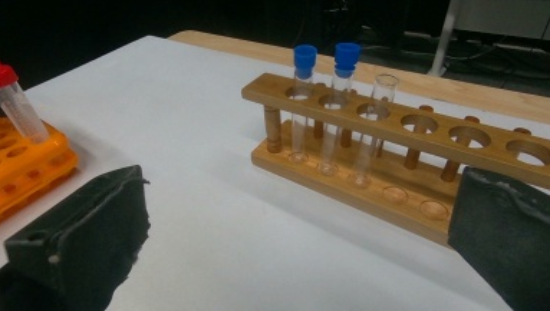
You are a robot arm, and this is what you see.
Between point 415,155 and the wooden rack at pixel 392,132, the lens is nearest to the wooden rack at pixel 392,132.
The camera sees point 391,29 at a depth of 1668 mm.
The distance between the lens and point 9,189 is 273 mm.
The camera sees point 63,10 at a depth of 931 mm.
In the comparison between point 114,20 and point 144,261, the closer to the camera is point 144,261.
